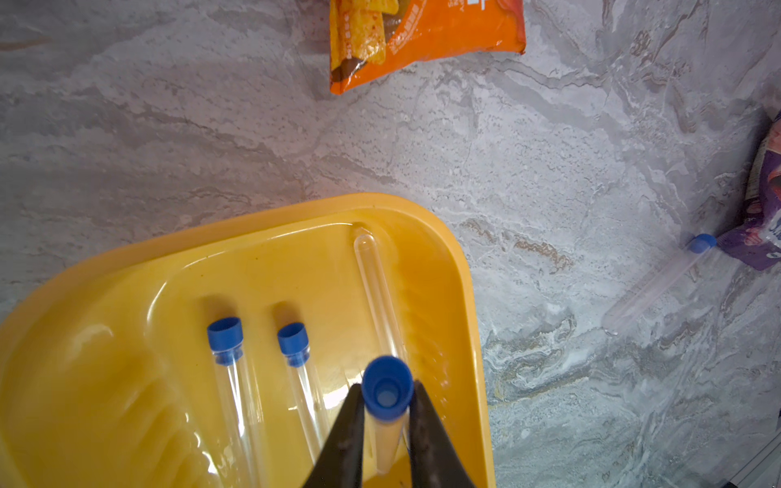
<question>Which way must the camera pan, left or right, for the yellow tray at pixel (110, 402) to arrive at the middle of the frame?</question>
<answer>left</answer>
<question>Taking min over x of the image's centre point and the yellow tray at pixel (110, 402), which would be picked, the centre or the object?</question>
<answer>the object</answer>
